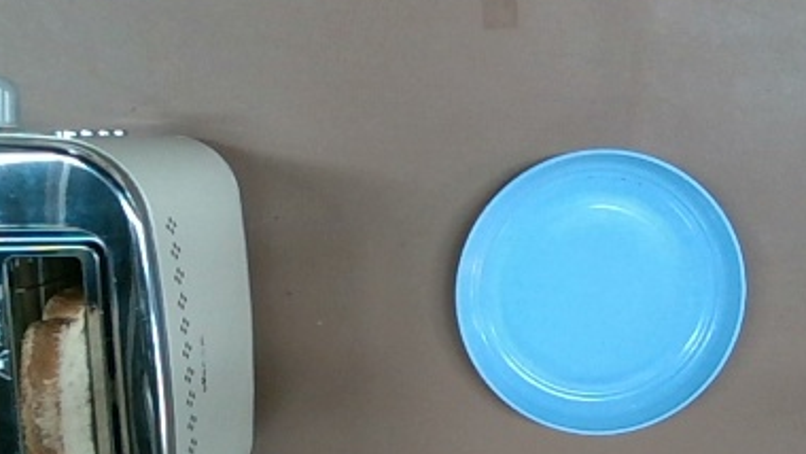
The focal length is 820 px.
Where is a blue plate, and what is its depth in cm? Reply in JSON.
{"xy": [601, 272], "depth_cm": 57.5}
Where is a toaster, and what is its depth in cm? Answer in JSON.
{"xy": [11, 213], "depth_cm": 38.0}
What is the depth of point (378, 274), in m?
0.58
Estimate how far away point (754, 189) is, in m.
0.58
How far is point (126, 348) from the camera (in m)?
0.40
